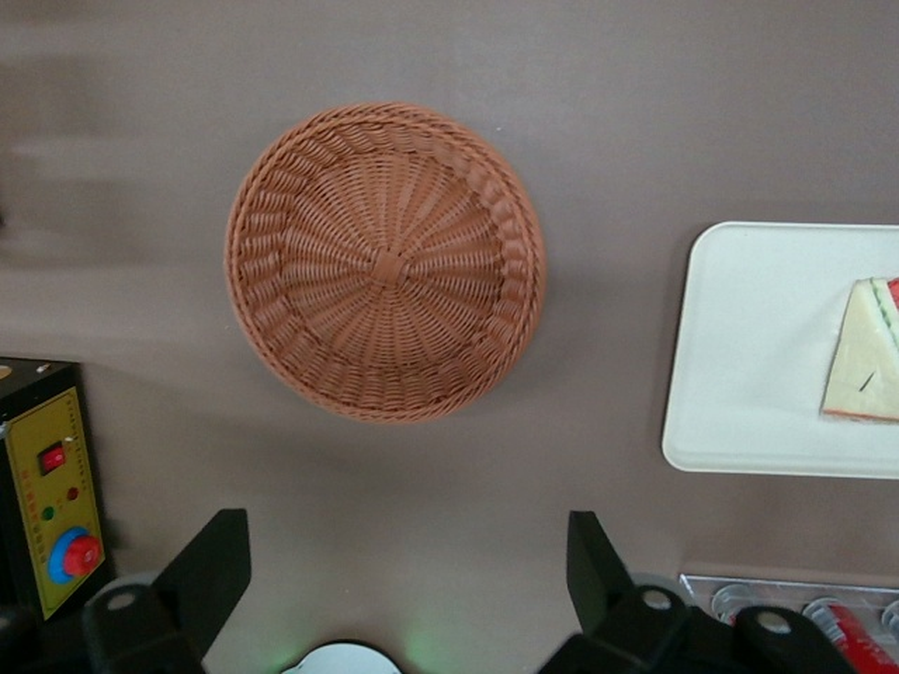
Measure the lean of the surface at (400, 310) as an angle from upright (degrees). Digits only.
89
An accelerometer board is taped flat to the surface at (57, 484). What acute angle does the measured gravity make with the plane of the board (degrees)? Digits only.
0
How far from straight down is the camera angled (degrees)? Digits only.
17
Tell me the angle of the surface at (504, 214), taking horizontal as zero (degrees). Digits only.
65
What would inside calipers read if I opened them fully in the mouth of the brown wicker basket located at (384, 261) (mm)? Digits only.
273
